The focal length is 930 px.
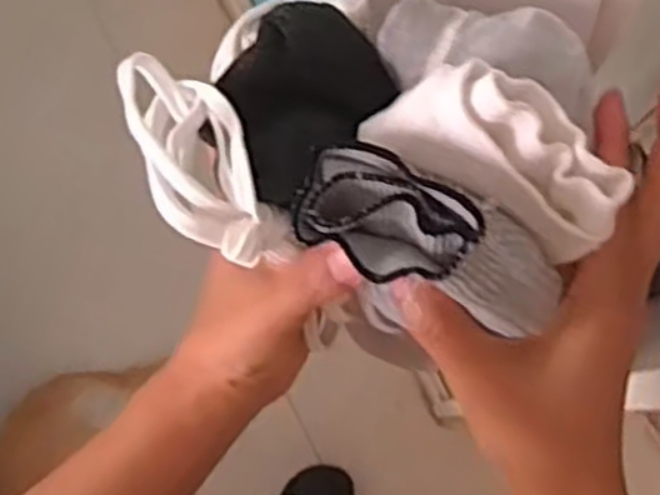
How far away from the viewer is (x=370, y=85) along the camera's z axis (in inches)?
13.11

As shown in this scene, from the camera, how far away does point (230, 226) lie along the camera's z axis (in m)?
0.322

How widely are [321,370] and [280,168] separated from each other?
113.4 centimetres

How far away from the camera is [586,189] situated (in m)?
0.281

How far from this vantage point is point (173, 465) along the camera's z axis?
399mm

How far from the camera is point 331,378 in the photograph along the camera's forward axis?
142.9cm

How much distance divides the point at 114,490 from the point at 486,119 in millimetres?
223

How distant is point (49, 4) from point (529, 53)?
55.59 inches

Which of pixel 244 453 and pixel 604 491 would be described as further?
pixel 244 453

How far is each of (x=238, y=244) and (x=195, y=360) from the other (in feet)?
0.274

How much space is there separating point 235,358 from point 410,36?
14.2 centimetres

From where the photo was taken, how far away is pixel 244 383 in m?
0.379

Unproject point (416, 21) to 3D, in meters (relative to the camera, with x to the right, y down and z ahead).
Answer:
(0.031, -0.079, 0.326)

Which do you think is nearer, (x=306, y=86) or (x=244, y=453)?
(x=306, y=86)

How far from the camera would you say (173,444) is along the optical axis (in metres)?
0.393

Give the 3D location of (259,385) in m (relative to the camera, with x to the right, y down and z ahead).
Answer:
(-0.029, 0.057, 0.386)

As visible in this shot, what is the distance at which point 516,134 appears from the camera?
28.9cm

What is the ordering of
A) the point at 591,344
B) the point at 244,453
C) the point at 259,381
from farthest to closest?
the point at 244,453 > the point at 259,381 > the point at 591,344

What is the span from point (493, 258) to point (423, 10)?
0.333 ft

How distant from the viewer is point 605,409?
1.083ft

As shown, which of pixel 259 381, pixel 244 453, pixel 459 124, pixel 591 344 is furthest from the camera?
pixel 244 453

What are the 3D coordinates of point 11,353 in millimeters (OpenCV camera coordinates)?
(-500, 166, 1459)

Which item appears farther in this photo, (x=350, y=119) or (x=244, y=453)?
(x=244, y=453)
